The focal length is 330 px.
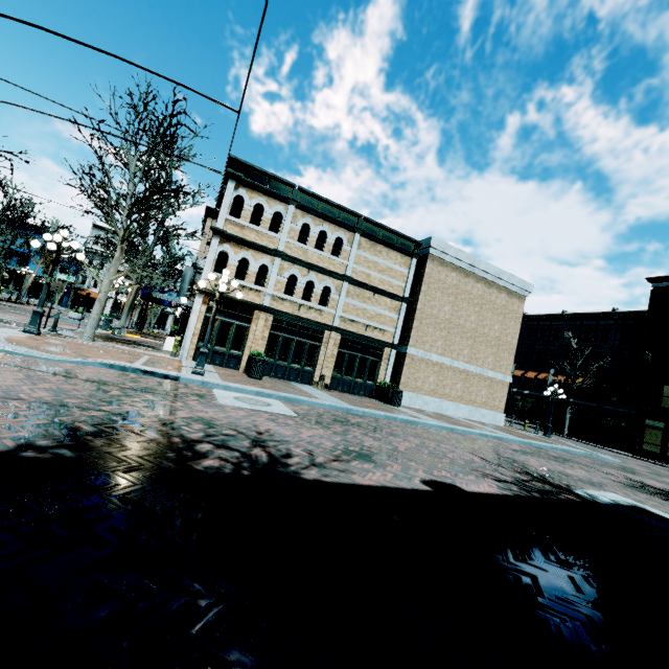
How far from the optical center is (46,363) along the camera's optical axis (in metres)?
7.82

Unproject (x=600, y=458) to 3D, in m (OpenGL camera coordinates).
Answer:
(14.44, -6.72, -18.16)

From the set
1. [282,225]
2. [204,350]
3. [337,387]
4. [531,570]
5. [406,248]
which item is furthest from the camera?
[406,248]

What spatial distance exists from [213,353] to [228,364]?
2.78ft

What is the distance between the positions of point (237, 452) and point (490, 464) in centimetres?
685

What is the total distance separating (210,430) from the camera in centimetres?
561

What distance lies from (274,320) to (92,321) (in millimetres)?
7554

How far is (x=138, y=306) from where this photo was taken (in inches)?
2217

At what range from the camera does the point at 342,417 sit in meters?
10.5

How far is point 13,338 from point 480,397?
78.0ft

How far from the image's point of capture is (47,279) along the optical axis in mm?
10992

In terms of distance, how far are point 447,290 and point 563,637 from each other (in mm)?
20404

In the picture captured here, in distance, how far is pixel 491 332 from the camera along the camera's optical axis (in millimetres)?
23109

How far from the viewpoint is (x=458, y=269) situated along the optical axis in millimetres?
21766

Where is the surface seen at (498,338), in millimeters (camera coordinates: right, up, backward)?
(11424, -255, -23359)

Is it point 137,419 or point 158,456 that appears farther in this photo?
point 137,419

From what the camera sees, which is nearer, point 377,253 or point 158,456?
point 158,456

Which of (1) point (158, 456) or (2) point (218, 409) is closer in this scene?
(1) point (158, 456)

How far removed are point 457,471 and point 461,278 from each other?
681 inches

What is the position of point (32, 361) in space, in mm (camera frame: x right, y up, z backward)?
(-6927, -612, -7684)

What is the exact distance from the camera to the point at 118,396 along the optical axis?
6.35 metres

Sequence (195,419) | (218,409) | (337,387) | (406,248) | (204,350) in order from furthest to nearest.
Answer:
(406,248) → (337,387) → (204,350) → (218,409) → (195,419)

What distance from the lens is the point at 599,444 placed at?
30922 millimetres
